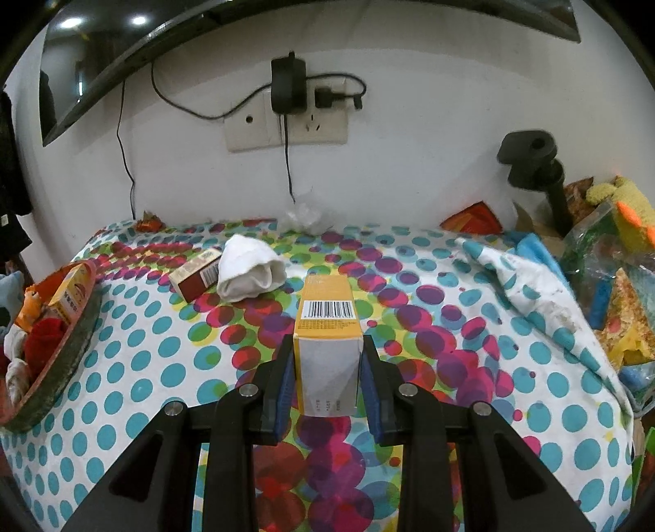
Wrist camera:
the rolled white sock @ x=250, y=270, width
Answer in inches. around 2.6 in
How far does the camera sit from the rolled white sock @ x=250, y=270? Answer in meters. around 0.216 m
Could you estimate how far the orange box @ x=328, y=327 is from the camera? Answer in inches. around 4.1 in
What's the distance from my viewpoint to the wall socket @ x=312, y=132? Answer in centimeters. around 27.9 cm
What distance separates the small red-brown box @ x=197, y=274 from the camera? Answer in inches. around 9.1 in
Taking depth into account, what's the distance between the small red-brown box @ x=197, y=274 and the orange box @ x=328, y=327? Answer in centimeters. around 18.5 cm
